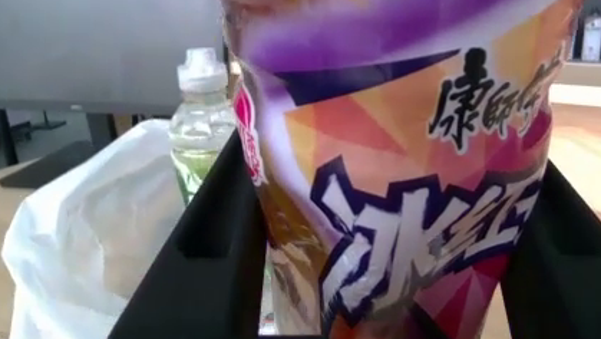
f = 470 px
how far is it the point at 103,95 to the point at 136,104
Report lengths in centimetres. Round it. 6 centimetres
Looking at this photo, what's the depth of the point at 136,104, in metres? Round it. 0.75 metres
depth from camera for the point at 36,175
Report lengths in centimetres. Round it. 80 centimetres
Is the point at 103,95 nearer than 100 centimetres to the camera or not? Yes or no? yes
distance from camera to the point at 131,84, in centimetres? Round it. 74 centimetres
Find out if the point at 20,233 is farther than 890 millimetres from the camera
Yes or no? no
